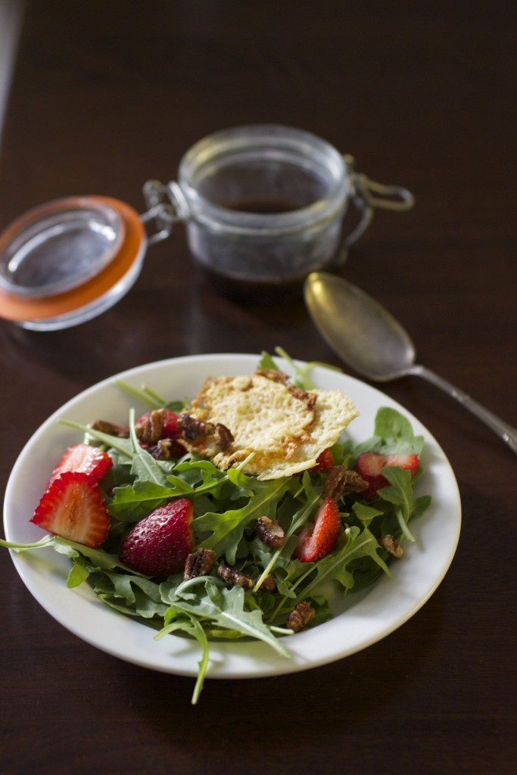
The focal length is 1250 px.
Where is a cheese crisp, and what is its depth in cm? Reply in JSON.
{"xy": [269, 423], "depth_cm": 59.8}
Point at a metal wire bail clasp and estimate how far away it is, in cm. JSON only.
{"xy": [372, 200], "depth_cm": 77.1}
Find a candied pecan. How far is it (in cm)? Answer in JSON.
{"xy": [343, 482], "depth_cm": 56.9}
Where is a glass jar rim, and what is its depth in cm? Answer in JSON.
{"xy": [256, 150], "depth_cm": 80.5}
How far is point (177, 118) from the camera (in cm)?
92.1
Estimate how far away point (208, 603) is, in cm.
53.1
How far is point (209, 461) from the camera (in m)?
0.581
